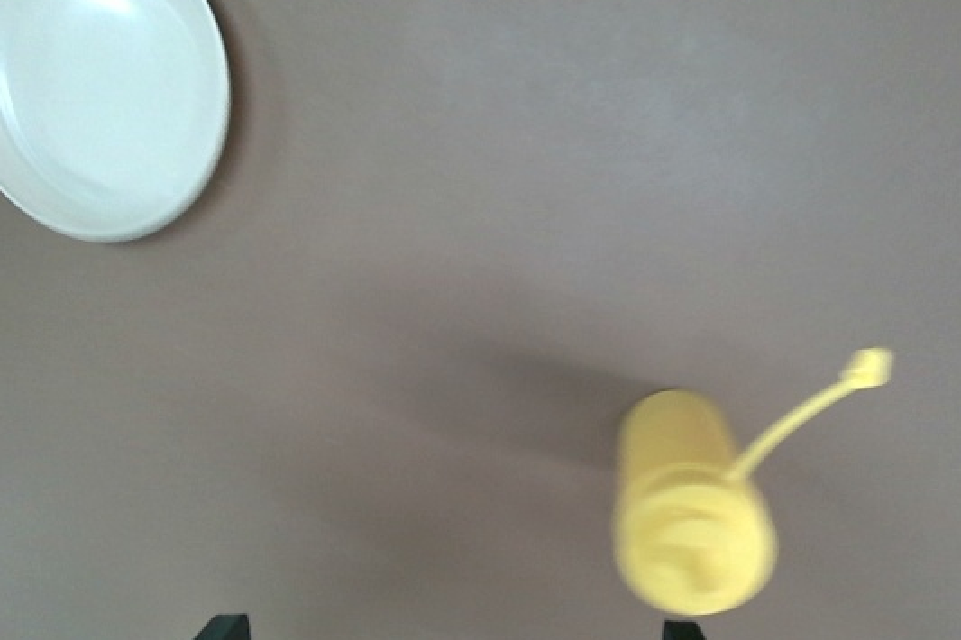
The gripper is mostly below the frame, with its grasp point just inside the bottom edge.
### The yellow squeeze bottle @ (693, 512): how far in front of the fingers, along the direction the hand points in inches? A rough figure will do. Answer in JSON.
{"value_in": 5}

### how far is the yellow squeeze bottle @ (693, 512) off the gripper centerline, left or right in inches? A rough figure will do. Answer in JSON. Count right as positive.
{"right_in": 3}

